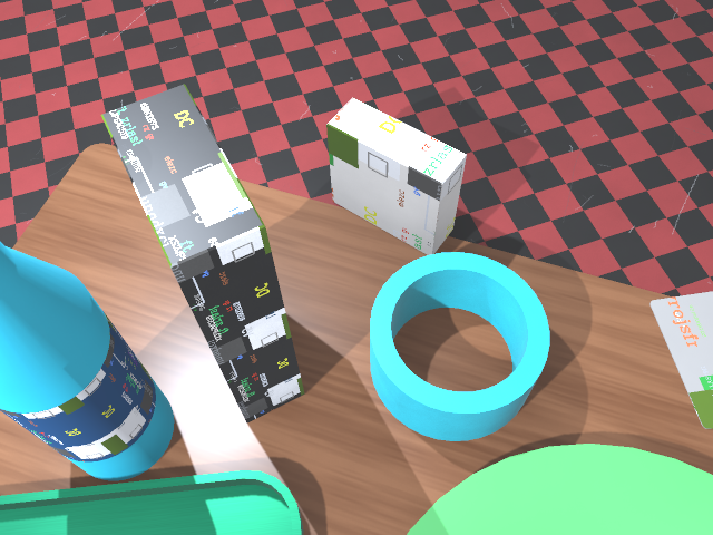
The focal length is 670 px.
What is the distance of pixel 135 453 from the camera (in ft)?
1.187

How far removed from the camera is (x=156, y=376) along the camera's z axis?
41.6 cm

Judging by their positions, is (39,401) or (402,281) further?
(402,281)

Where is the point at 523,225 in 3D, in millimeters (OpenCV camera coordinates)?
(116, -29, 470)

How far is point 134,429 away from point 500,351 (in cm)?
21.9

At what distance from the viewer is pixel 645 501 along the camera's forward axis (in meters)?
0.361

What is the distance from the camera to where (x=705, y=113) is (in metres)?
0.521

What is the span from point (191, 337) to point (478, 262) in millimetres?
186

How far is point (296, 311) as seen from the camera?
1.435ft

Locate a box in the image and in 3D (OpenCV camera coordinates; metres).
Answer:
(211, 244), at (-0.054, -0.009, 0.251)

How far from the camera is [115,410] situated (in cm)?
32.1

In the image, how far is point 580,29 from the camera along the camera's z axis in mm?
573

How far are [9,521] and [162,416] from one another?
9.9 cm

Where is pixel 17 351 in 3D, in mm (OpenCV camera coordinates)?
(-128, 32, 255)

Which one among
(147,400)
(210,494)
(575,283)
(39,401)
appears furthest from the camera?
(575,283)

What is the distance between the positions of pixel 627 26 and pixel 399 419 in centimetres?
40.1

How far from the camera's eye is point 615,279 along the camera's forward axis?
44.6cm

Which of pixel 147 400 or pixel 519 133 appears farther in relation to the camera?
pixel 519 133
